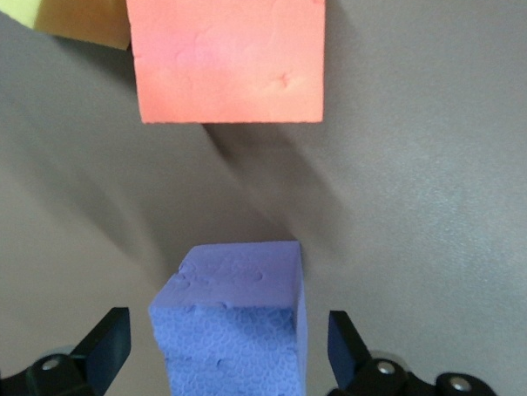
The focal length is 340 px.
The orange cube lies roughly 124 mm from the fingertips.
